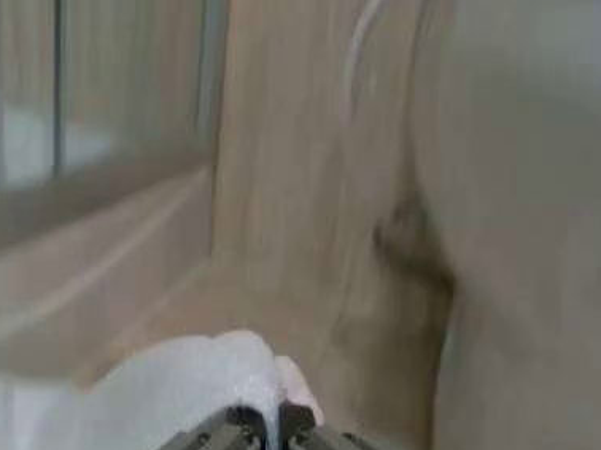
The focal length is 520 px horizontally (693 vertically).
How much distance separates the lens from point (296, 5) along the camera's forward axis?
842 mm

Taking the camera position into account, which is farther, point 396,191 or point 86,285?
point 396,191

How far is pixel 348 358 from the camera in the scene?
0.84m

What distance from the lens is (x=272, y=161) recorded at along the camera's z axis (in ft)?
2.93

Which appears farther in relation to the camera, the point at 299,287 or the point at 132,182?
the point at 299,287

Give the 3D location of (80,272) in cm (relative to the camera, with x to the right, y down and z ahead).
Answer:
(-27.3, 4.4, 61.3)

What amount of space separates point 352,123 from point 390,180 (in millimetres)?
91

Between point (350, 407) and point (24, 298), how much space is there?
44.2 cm

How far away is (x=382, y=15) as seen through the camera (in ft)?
2.65

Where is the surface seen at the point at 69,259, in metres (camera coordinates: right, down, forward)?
(-0.277, 0.031, 0.592)

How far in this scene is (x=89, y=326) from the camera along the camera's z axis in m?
0.65

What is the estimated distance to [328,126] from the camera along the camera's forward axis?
2.811ft

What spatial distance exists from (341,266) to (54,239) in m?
0.47

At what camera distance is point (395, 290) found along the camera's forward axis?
2.856 ft

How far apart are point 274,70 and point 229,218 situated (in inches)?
8.35

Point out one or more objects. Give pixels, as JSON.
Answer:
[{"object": "white towel", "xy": [126, 433]}]

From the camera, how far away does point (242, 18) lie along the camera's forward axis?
874 millimetres
